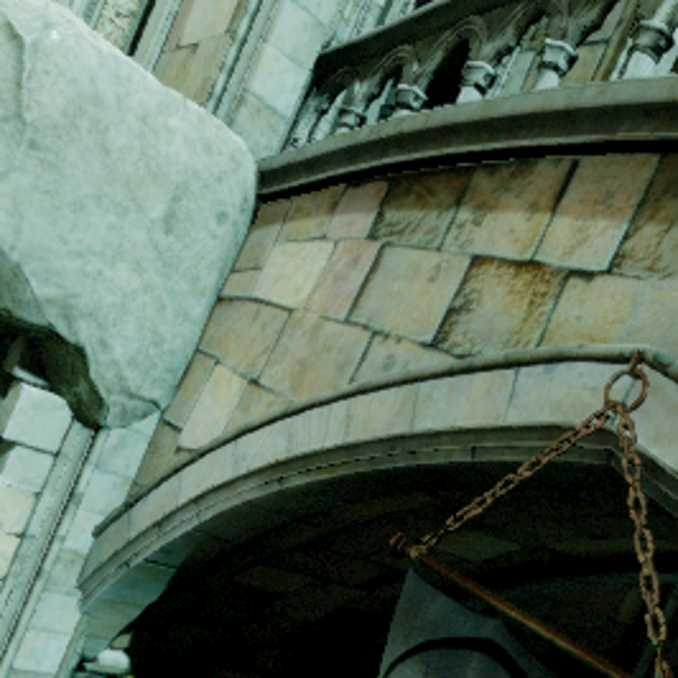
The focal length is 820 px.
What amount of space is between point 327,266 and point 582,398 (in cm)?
279

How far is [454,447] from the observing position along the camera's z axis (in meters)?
4.52

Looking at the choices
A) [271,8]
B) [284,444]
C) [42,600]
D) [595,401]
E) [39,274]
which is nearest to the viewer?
[595,401]

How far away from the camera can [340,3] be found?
7971 millimetres

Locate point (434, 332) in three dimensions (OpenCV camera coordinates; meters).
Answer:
(0.59, 0.00, 5.11)

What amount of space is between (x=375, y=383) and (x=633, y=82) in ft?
6.89

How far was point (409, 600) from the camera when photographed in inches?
164

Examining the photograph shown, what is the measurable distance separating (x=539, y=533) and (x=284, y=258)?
3066 mm

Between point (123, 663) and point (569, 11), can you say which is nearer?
point (569, 11)

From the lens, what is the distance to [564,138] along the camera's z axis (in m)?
4.76

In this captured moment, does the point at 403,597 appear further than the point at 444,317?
No

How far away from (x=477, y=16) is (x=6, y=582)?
597cm

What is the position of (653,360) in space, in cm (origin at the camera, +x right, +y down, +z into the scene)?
(141, 12, 366)

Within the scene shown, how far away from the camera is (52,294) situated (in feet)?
20.8

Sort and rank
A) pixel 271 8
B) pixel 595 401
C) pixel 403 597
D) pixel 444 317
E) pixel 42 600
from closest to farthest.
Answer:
pixel 595 401 → pixel 403 597 → pixel 444 317 → pixel 42 600 → pixel 271 8

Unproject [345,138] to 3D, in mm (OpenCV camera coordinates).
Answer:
(56, -1398, 6399)

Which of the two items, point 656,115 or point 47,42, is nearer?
point 656,115

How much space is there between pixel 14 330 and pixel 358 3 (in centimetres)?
1003

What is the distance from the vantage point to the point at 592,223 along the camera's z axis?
4.52m

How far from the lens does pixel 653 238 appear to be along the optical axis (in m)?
4.17

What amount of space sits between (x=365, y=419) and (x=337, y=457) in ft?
1.21

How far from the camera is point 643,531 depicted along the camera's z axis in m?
3.33

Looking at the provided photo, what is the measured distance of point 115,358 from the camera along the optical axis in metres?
6.75
